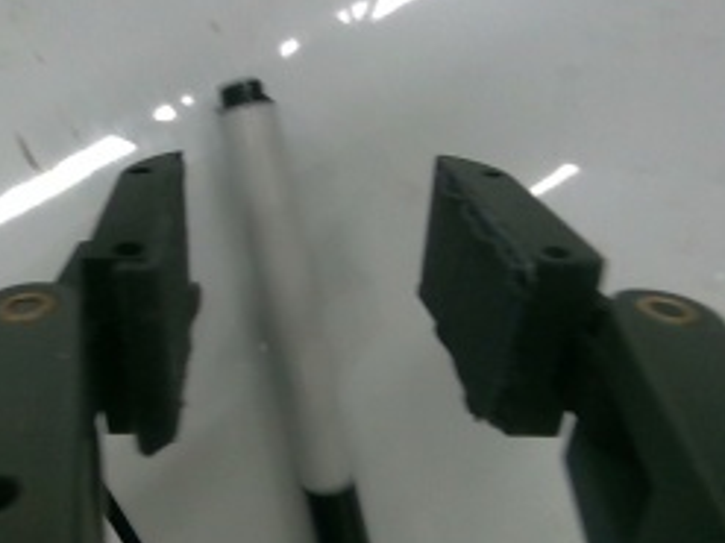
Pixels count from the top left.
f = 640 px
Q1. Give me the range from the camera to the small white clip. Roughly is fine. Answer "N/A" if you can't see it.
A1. N/A

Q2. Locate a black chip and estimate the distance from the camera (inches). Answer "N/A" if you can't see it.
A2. N/A

